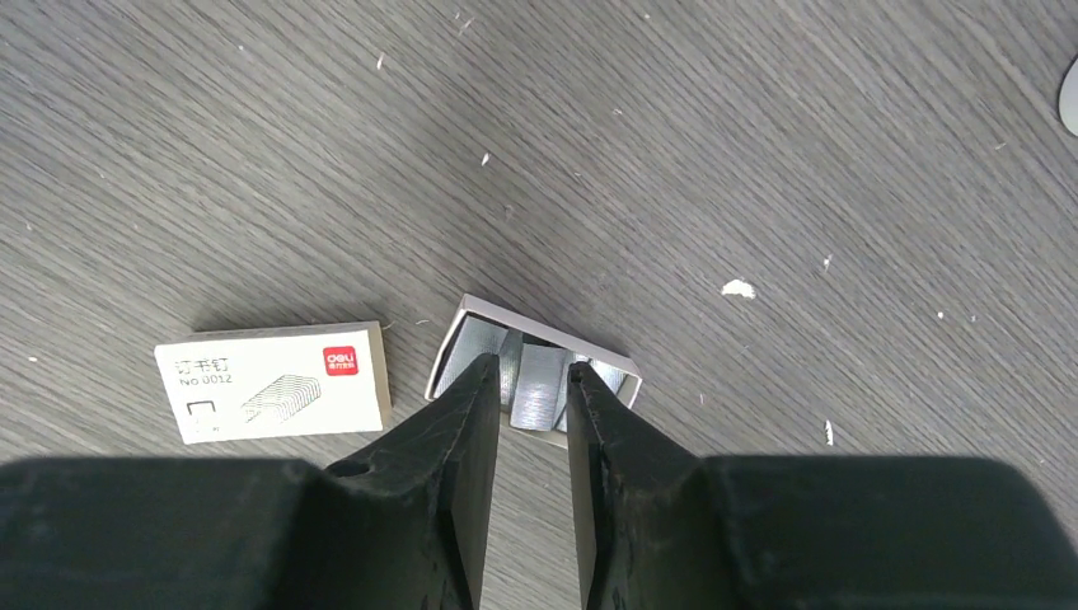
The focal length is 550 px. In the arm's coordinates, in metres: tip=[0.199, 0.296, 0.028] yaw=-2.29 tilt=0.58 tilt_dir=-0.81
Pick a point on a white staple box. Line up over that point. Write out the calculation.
White staple box: pixel (267, 381)
Going straight down, the gripper lands at: (529, 356)
Error right in the image ≈ -0.070 m
Error up in the image ≈ -0.003 m
Image right, in the arm's axes = (cos(yaw), sin(yaw)) = (cos(-2.29), sin(-2.29)) = (-0.659, -0.752)
Image up, in the arm's axes = (-sin(yaw), cos(yaw)) = (0.752, -0.659)
Move = error right * image right + error up * image up = -0.070 * (-0.659, -0.752) + (-0.003) * (0.752, -0.659) = (0.044, 0.055) m
Goal = tip + move = (0.199, 0.296) + (0.044, 0.055) = (0.243, 0.351) m
Length of the move = sqrt(0.044^2 + 0.055^2) = 0.070 m
Already lined up (within 0.02 m)? 0.070 >= 0.02, so no
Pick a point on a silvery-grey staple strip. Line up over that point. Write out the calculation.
Silvery-grey staple strip: pixel (533, 413)
Going straight down, the gripper lands at: (529, 356)
Error right in the image ≈ 0.001 m
Error up in the image ≈ -0.018 m
Image right, in the arm's axes = (cos(yaw), sin(yaw)) = (cos(-2.29), sin(-2.29)) = (-0.659, -0.752)
Image up, in the arm's axes = (-sin(yaw), cos(yaw)) = (0.752, -0.659)
Move = error right * image right + error up * image up = 0.001 * (-0.659, -0.752) + (-0.018) * (0.752, -0.659) = (-0.014, 0.011) m
Goal = tip + move = (0.199, 0.296) + (-0.014, 0.011) = (0.185, 0.307) m
Length of the move = sqrt((-0.014)^2 + 0.011^2) = 0.018 m
Already lined up (within 0.02 m)? 0.018 < 0.02, so yes
